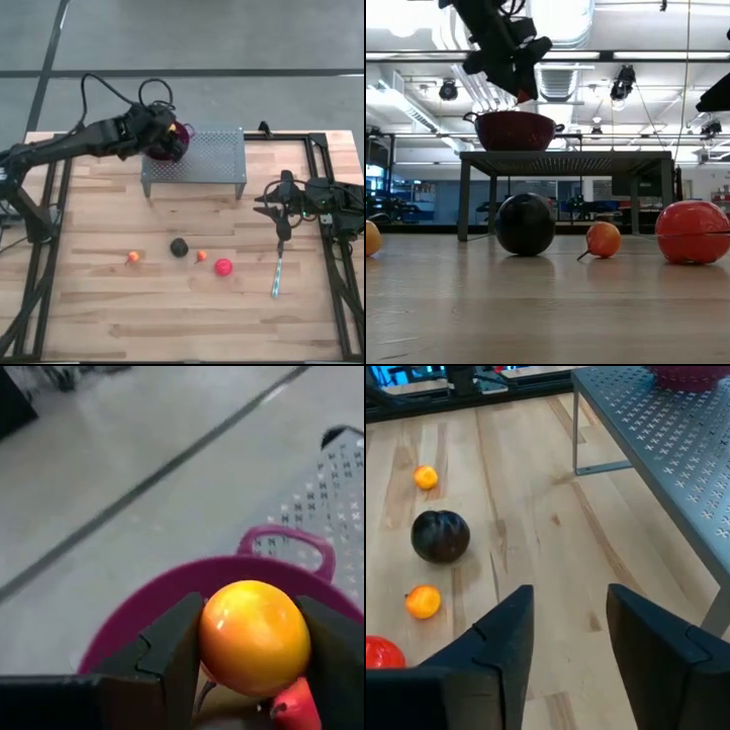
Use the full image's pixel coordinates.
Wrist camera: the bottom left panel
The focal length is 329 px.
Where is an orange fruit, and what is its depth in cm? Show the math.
Location: (254, 638)
Opposite edges: (255, 580), (255, 696)
Span in the image = 696 - 580 = 116 px
True span ≈ 2.8 cm
Depth = focal length × true span / span in the image = 329 × 2.8 / 116 = 7.9 cm
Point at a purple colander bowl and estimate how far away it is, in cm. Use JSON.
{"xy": [120, 631], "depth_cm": 17.4}
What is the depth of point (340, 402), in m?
1.831
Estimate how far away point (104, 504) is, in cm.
176.4
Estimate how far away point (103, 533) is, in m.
1.653
